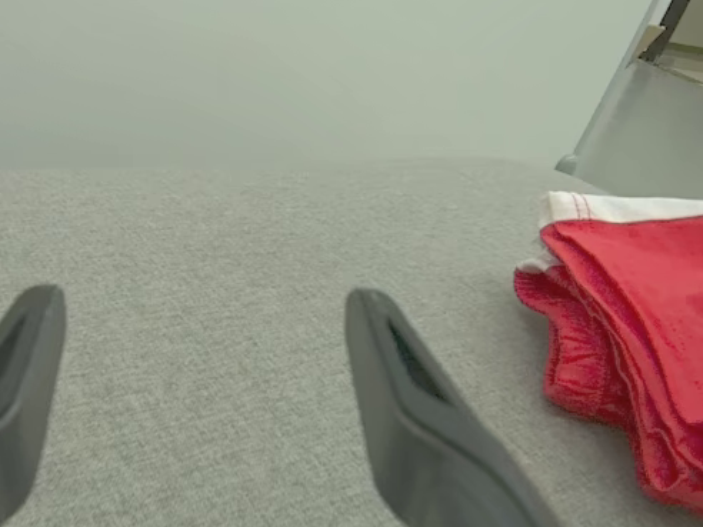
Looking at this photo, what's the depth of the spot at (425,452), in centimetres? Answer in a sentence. The spot at (425,452) appears at a camera distance of 8.3 cm.
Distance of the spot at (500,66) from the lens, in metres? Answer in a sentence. Measured from the camera, the spot at (500,66) is 0.982 m away.
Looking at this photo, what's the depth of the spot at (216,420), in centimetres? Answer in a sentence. The distance between the lens and the spot at (216,420) is 21.2 cm.
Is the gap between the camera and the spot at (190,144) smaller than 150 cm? yes
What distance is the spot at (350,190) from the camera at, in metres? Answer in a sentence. Looking through the camera, the spot at (350,190) is about 0.439 m away.
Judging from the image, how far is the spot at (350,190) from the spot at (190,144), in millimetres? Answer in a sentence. Going straight from the spot at (350,190) to the spot at (190,144) covers 350 mm.
